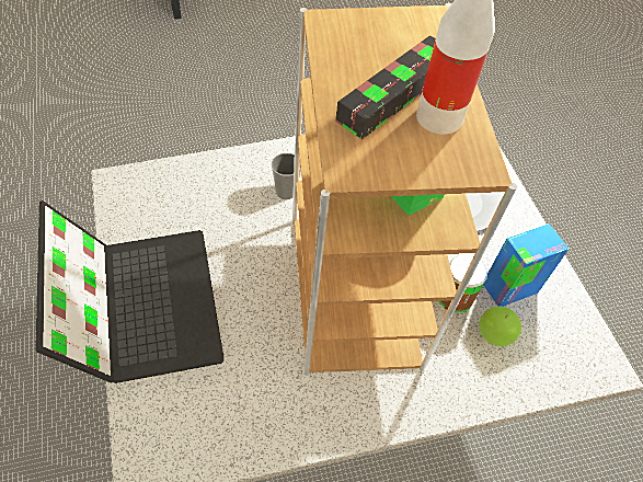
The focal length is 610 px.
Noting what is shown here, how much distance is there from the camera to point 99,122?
2501 mm

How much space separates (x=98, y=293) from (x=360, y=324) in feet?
1.73

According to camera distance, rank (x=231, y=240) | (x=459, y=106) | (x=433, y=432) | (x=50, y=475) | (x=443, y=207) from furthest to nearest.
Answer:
1. (x=50, y=475)
2. (x=231, y=240)
3. (x=433, y=432)
4. (x=443, y=207)
5. (x=459, y=106)

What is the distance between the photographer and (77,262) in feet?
3.78

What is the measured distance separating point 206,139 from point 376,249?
1781mm

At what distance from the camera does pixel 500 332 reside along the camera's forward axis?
3.844 ft

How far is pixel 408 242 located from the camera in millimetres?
848

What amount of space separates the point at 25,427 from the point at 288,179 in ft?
3.80

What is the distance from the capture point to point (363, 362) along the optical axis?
3.841 ft

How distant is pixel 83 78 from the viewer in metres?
2.65

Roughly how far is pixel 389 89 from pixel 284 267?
1.962ft

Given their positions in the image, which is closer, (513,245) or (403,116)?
(403,116)

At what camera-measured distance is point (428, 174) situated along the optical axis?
2.442 ft

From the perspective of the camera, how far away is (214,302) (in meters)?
1.22

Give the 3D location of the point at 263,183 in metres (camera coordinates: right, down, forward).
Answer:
(-0.137, -0.136, 1.424)

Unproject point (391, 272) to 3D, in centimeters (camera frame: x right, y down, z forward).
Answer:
(11.0, 5.0, 97.6)

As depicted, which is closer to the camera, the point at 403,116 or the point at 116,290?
the point at 403,116

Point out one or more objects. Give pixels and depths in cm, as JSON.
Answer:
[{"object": "box", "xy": [525, 264], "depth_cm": 114.0}, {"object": "laptop", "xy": [124, 302], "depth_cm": 120.6}, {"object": "cup", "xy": [282, 181], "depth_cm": 133.7}]
